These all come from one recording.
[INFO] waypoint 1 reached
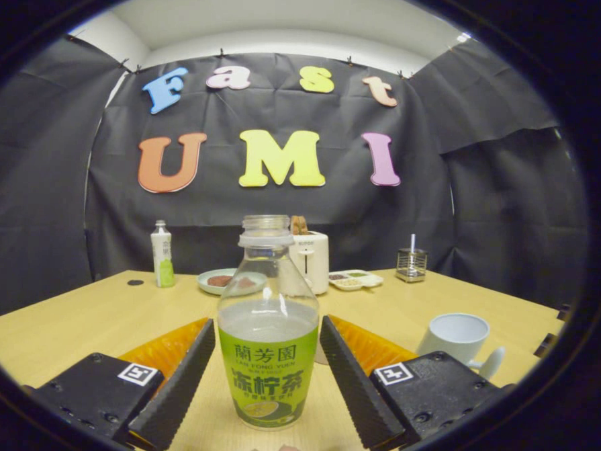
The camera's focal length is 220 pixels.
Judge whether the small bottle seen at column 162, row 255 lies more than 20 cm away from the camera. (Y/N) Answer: Y
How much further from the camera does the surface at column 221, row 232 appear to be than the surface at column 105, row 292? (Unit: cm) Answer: Behind the surface at column 105, row 292, at a greater camera distance, sits the surface at column 221, row 232, by 38.9 cm.
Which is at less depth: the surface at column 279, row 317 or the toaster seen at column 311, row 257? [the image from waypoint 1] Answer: In the depth comparison of the surface at column 279, row 317 and the toaster seen at column 311, row 257, the closer one is the surface at column 279, row 317.
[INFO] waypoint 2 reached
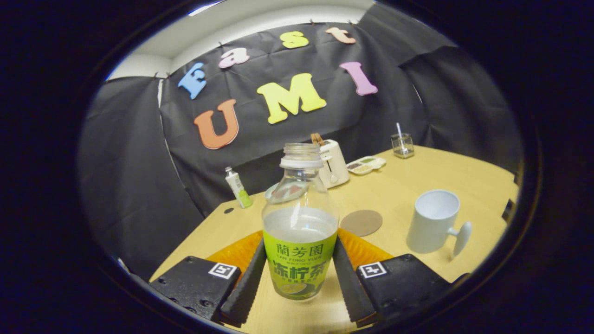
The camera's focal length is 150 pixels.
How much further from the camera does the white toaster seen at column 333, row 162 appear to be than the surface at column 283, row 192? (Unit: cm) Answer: The distance from the camera to the white toaster seen at column 333, row 162 minus the distance to the surface at column 283, row 192 comes out to 38.9 cm.
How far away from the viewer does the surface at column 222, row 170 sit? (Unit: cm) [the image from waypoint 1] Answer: The surface at column 222, row 170 sits 78.2 cm from the camera.
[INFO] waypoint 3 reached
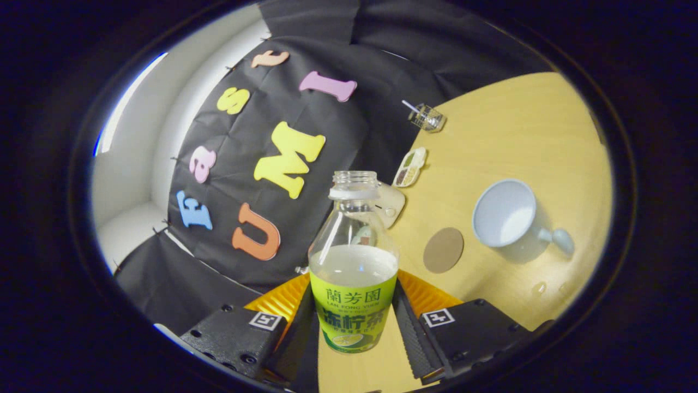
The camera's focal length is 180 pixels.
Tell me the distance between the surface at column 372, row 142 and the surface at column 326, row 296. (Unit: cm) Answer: A straight line from the surface at column 372, row 142 to the surface at column 326, row 296 would be 76.2 cm long.
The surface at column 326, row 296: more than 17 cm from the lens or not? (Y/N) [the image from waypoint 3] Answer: N
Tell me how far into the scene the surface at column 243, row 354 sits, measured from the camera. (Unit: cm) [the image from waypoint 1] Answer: The camera sees the surface at column 243, row 354 at a depth of 10.4 cm.
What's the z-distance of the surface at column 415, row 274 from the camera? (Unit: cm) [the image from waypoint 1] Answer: In camera coordinates, the surface at column 415, row 274 has a depth of 57.7 cm.
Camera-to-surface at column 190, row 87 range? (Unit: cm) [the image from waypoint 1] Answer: Measured from the camera, the surface at column 190, row 87 is 76.8 cm away.
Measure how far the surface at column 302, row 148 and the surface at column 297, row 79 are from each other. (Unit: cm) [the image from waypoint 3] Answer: Straight-line distance, the surface at column 302, row 148 to the surface at column 297, row 79: 47.6 cm.
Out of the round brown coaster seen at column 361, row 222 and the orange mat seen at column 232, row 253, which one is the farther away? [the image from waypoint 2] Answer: In terms of distance to the camera, between the round brown coaster seen at column 361, row 222 and the orange mat seen at column 232, row 253 the larger belongs to the round brown coaster.
